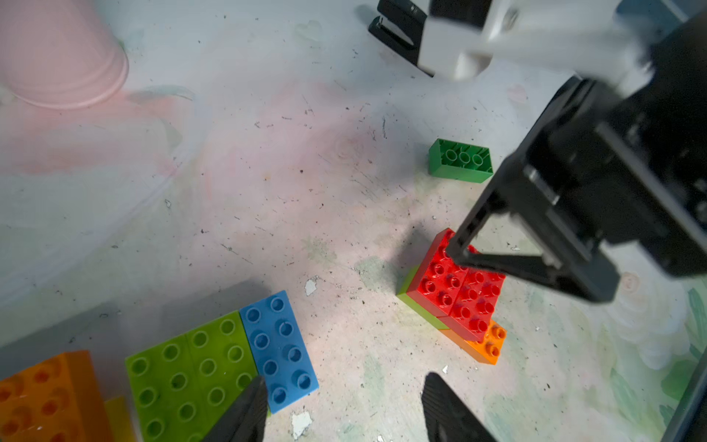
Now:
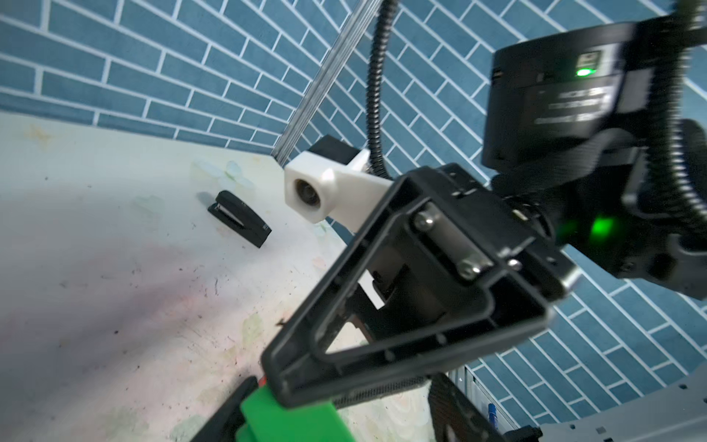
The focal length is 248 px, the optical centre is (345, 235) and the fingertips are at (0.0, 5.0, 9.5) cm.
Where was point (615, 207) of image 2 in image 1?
out of view
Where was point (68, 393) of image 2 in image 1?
[278, 218]
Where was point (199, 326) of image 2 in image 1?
[370, 171]
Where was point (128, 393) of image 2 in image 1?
[318, 226]
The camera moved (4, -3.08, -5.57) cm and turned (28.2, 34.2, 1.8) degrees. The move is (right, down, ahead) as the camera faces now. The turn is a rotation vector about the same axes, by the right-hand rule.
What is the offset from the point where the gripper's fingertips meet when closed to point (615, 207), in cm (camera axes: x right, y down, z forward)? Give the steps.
Same point in image 1: out of view, so can't triangulate
Depth by eye ≈ 11.3 cm
Right of the camera = (x − centre x) × depth ÷ focal length = (615 − 345) × 11.3 ÷ 248 = 12.3 cm
Down from the camera = (y − centre y) × depth ÷ focal length = (207 − 235) × 11.3 ÷ 248 = -1.3 cm
Offset = (right, down, depth) − fingertips = (12.3, -1.3, 11.3) − (0.0, 5.0, 9.5) = (12.3, -6.3, 1.8) cm
Between the fingers? no
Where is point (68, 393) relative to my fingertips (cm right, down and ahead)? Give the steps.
Same point in image 1: (278, 218)
Lens distortion: small
Corrected for the turn = (278, 218) rotated by (-28.2, -34.2, -1.8) degrees = (27, 385)
Parallax in x = 27 − 68 = -41 px
Pixels from centre = 27 − 345 = -318 px
Depth = (focal length × move right − pixels from centre × move ahead) ÷ parallax = (248 × 4 − (-318) × (-5.57)) ÷ (-41) = (992 − 1771.26) ÷ (-41) = -779.26 ÷ (-41) = 19.0 cm
Right of the camera ≈ -21.4 cm
Down from the camera ≈ 11.3 cm
Offset = (right, down, depth) − fingertips = (-21.4, 11.3, 19.0) − (0.0, 5.0, 9.5) = (-21.4, 6.3, 9.5) cm
Between the fingers? no
